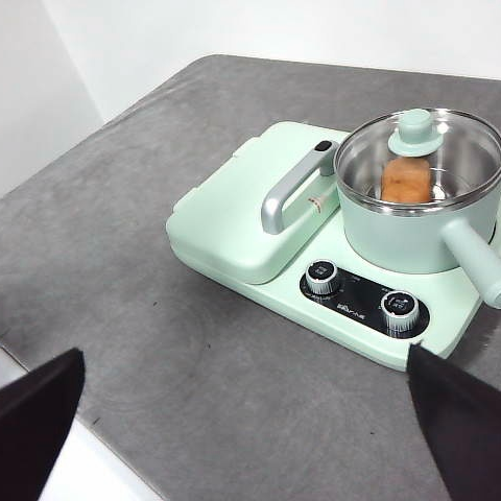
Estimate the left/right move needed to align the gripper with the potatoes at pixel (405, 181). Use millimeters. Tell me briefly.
Around 152 mm to the right.
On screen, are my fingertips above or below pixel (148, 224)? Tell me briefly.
The fingertips appear below pixel (148, 224) in the picture.
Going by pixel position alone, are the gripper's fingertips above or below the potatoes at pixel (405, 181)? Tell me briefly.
The gripper's fingertips appear below the potatoes at pixel (405, 181) in the picture.
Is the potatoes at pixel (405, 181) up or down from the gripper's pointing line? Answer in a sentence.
Move down.
